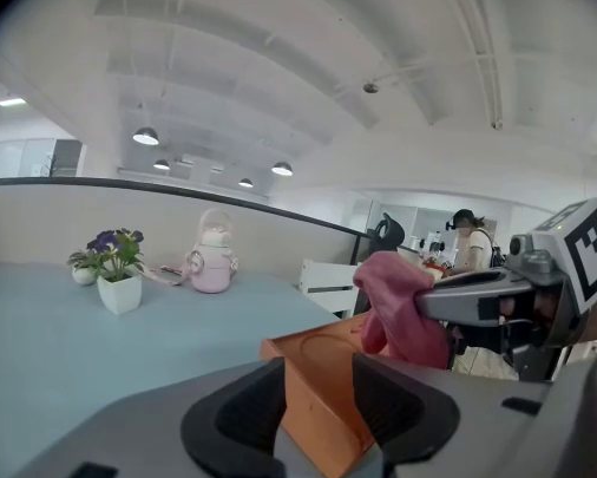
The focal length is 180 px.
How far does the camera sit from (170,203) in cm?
50.3

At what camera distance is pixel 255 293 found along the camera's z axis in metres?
0.486

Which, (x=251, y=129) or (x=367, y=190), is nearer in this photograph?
(x=367, y=190)

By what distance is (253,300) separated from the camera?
438 mm

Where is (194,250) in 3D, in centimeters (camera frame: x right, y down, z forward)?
(-25.4, 2.3, 40.8)

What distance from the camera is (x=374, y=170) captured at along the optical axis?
3.503 meters

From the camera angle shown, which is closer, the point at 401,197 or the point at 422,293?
the point at 422,293

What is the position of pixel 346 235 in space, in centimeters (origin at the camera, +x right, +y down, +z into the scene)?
(26.6, -2.3, 97.6)

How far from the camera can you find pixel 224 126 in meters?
4.274

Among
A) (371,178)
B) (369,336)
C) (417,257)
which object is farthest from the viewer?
(371,178)

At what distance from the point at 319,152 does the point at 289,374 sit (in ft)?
17.540

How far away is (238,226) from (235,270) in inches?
8.74

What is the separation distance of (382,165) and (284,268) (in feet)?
11.689

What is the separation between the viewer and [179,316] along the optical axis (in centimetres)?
29.4

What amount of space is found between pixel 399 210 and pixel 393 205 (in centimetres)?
22.7

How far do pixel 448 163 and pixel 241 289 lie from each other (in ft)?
11.954

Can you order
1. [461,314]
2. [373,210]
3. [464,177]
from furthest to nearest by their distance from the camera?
1. [373,210]
2. [464,177]
3. [461,314]

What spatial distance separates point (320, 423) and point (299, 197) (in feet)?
18.100

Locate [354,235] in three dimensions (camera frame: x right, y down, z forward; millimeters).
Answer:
(329, -25, 1019)

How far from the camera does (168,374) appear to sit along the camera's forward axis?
0.163 metres

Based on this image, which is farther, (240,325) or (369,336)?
(240,325)

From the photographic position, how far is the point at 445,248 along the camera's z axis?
137.16 inches

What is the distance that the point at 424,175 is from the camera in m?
2.715
